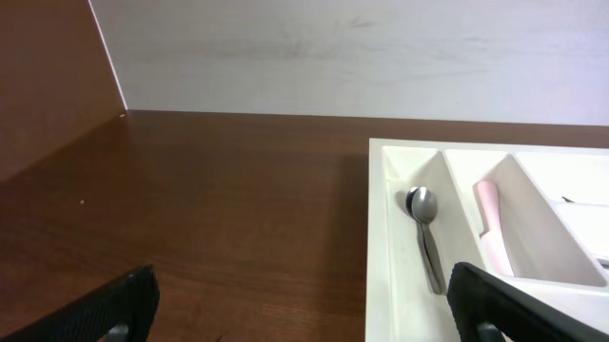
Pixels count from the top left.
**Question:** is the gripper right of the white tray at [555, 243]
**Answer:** no

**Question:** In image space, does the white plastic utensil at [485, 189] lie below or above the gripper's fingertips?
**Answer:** above

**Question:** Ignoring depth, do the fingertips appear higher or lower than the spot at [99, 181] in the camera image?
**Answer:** lower

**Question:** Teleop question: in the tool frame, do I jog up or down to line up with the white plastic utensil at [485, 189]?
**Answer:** down

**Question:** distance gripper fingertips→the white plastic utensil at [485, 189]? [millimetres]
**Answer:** ~368 millimeters

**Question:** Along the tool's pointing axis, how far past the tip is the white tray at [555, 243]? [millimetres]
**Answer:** ~158 millimeters

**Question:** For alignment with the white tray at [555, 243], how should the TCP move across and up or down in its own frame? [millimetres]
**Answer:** right 235 millimeters / down 115 millimeters

